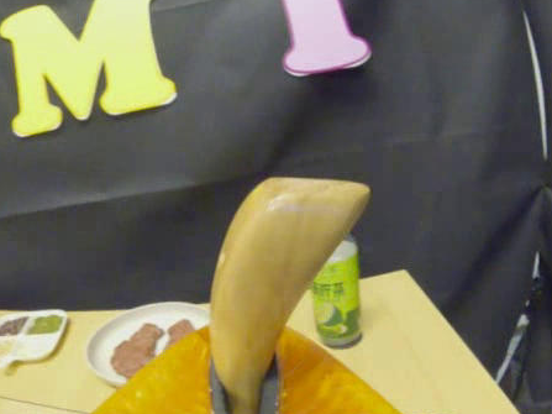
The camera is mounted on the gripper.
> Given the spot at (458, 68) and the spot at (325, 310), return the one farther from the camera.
the spot at (458, 68)
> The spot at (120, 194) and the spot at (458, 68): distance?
roughly 72.5 centimeters
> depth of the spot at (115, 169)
roughly 72.0 centimeters
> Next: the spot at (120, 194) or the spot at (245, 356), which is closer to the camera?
the spot at (245, 356)
